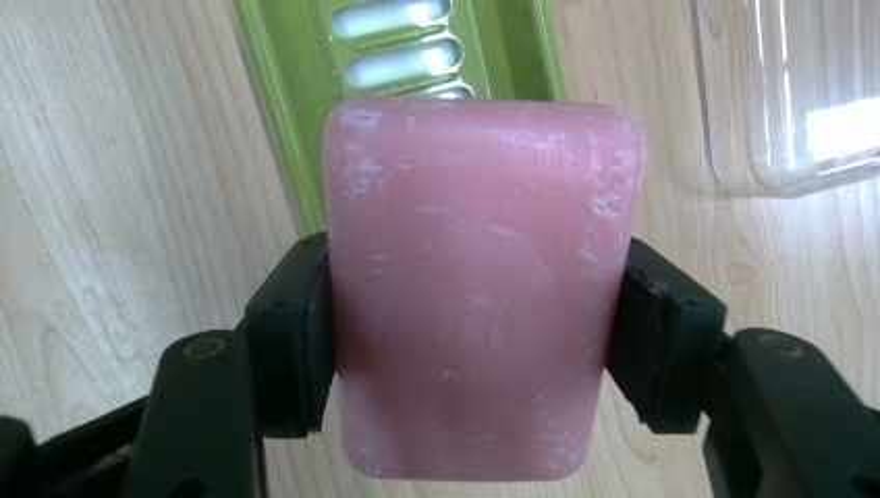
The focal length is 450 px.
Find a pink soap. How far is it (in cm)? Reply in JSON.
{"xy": [484, 189], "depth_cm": 6.8}
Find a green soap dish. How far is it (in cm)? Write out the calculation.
Location: (337, 48)
Edge pixels: (270, 117), (553, 28)
Size in the image = sqrt((553 - 270)**2 + (117 - 28)**2) = 297 px
Physical size ~ 8.8 cm
Depth = focal length * physical size / size in the image = 450 * 8.8 / 297 = 13.3 cm
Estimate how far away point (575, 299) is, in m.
0.075
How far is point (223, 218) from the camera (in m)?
0.165
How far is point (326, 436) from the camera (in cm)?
18.4
